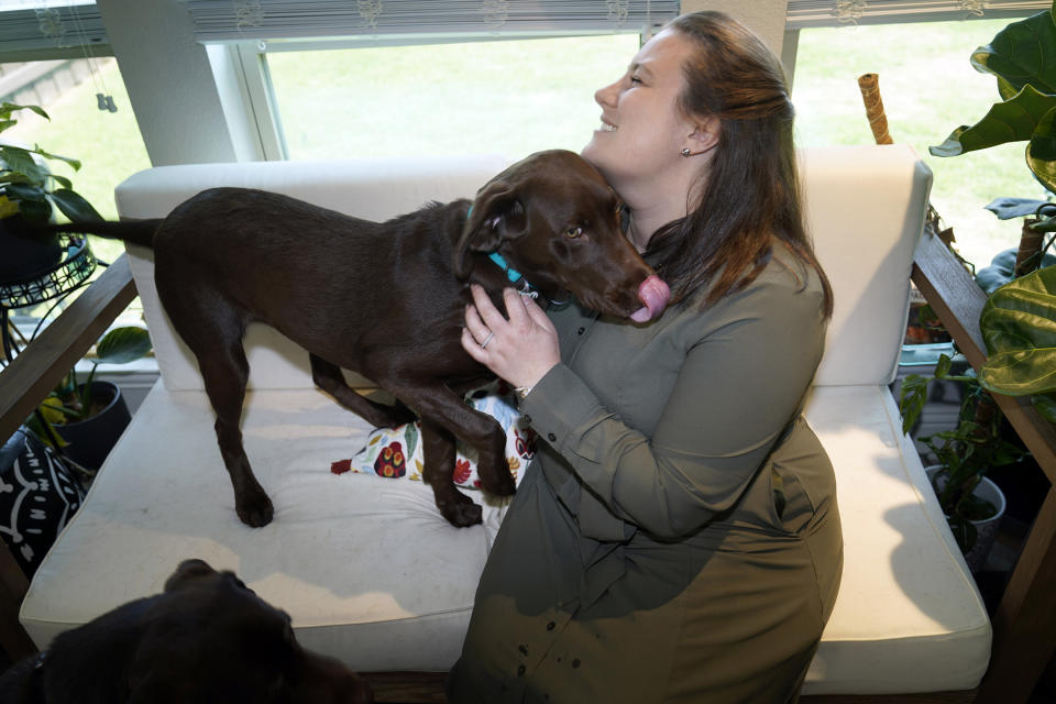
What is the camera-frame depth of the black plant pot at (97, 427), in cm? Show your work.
Edges: (116, 385), (70, 460)
True size across the line of sight ≈ 32.8 cm
Size in the image = sqrt((116 - 70)^2 + (460 - 385)^2) = 88 px
Focal length ≈ 750 px
Depth = focal length * true size / size in the image = 750 * 32.8 / 88 = 279.5 cm
